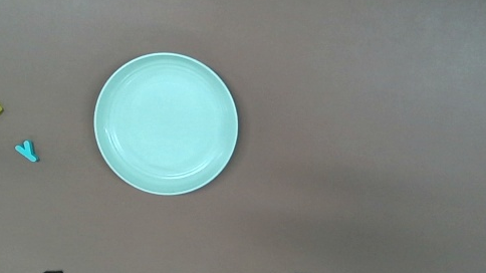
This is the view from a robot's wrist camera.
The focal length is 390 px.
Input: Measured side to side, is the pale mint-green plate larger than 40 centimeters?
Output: no
